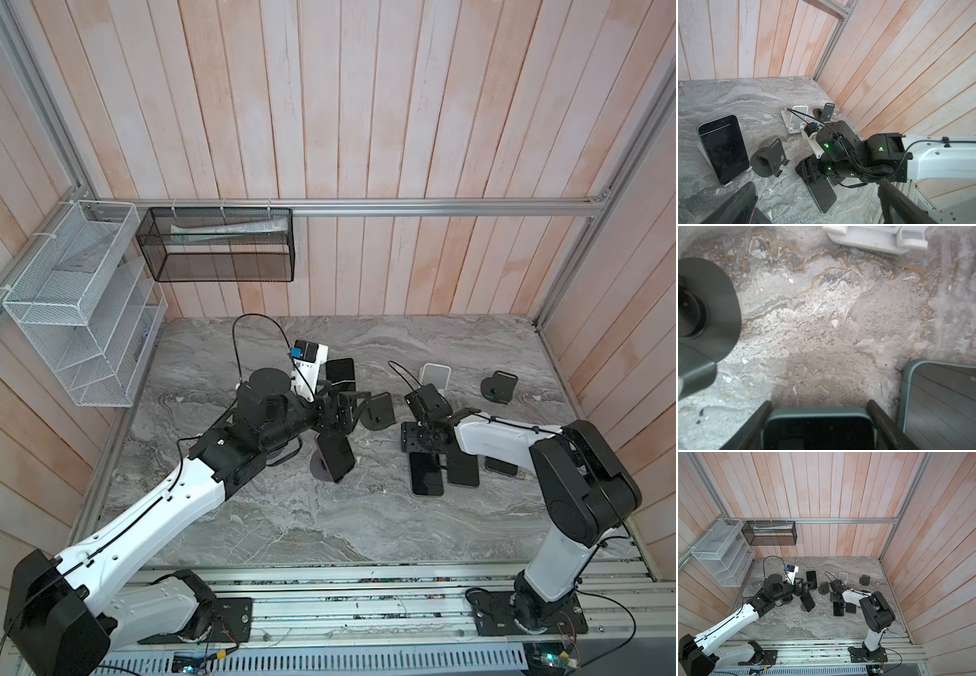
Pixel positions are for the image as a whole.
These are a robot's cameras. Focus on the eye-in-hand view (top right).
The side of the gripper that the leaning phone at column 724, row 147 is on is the left.
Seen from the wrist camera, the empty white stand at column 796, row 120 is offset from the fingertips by 7.1 centimetres to the left.
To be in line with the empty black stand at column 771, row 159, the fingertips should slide 11.4 centimetres to the left.
